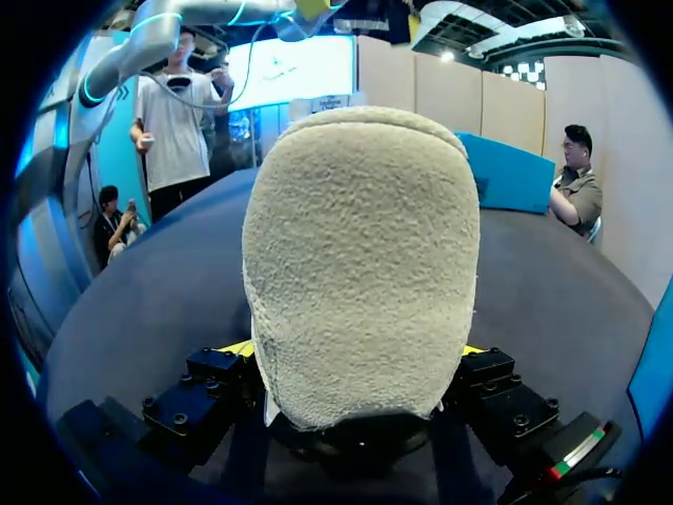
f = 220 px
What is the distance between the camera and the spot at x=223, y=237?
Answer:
10.5 in.
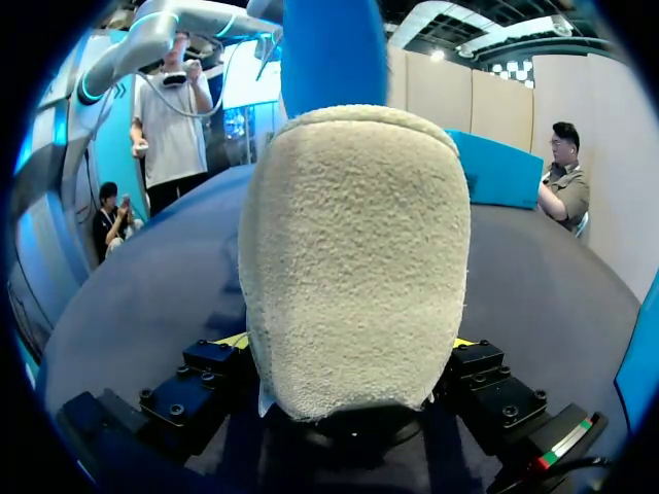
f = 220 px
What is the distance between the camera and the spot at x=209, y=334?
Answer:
5.0 in.
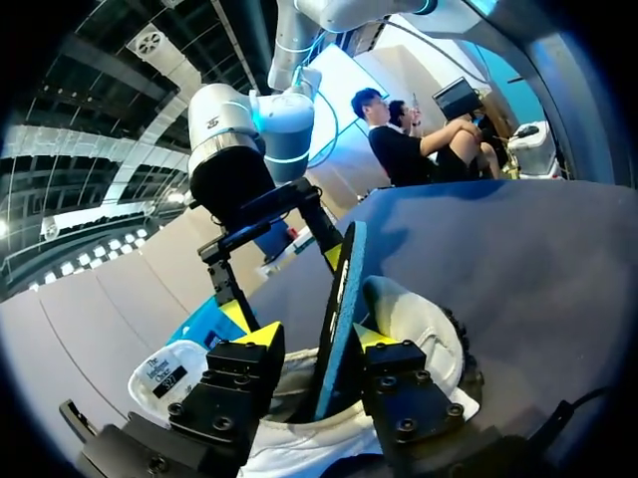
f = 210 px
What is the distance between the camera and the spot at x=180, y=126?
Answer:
169.3 in.
